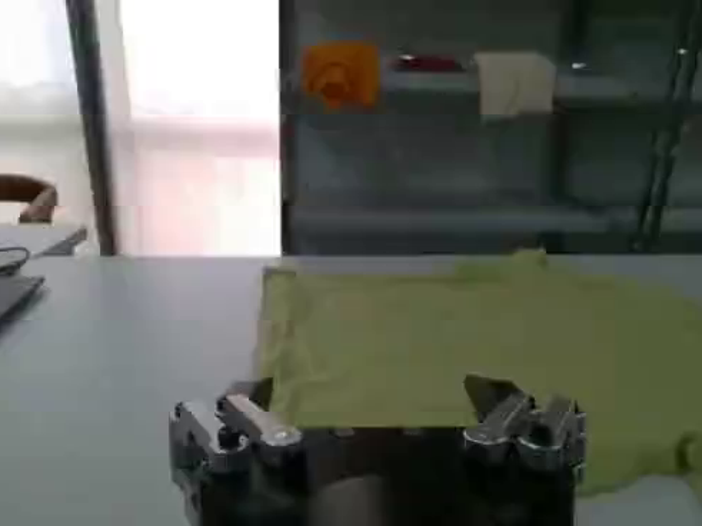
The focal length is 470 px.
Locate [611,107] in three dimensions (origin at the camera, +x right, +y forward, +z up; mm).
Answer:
(846, 1547, 504)

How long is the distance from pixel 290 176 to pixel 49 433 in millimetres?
1316

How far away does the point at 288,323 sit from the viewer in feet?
1.592

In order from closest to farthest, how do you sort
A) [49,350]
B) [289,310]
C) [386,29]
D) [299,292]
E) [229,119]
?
[49,350]
[289,310]
[299,292]
[386,29]
[229,119]

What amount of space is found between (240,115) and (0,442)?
5.037ft

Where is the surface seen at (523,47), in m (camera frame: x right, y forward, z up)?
(0.569, 1.565, 0.708)

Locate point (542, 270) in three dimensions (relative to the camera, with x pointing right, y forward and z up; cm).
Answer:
(27.2, 67.6, -1.1)

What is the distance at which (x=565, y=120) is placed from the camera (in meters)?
1.582

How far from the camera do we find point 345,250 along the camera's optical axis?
5.352ft

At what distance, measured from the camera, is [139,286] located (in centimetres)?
57.6

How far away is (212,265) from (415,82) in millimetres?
787

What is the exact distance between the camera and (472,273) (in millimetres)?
658

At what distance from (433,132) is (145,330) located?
4.308 ft

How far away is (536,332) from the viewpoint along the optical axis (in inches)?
19.26

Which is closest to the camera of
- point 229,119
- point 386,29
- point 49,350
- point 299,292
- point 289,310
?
point 49,350

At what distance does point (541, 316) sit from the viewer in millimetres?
525

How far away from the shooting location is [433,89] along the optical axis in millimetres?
1199

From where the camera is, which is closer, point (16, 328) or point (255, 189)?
point (16, 328)

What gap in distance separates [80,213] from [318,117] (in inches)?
39.60

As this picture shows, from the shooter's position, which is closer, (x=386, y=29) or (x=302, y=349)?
(x=302, y=349)

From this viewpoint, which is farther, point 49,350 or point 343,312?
point 343,312

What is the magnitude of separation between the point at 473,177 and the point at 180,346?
139.6cm

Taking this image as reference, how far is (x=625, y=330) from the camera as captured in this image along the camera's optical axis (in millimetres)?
496
